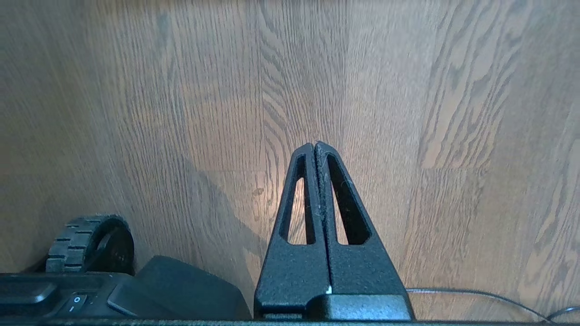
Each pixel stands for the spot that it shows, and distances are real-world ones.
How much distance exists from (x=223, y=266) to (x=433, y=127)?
449mm

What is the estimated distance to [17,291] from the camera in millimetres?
327

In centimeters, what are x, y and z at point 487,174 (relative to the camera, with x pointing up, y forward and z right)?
(-1.6, 48.3, 32.9)

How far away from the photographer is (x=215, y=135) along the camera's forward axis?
18.33 inches

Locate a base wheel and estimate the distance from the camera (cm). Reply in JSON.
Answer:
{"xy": [91, 244], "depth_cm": 42.7}

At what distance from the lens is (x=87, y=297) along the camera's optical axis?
33.5cm

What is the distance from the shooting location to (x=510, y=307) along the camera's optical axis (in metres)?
0.595

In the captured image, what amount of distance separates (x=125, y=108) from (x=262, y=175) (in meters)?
0.237

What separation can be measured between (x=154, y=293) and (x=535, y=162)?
61.3 centimetres

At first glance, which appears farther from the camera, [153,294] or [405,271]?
[405,271]

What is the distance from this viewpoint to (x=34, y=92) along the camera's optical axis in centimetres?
44.4

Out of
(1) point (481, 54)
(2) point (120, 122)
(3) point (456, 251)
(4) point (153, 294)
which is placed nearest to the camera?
(4) point (153, 294)

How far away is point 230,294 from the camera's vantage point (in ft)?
1.673

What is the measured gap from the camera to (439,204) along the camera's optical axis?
0.502 meters

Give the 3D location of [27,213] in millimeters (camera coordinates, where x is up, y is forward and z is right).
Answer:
(-86, 526, -474)

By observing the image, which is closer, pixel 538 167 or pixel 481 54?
pixel 481 54

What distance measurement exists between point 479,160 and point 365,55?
0.846 feet

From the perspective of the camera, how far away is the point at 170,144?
0.473 metres
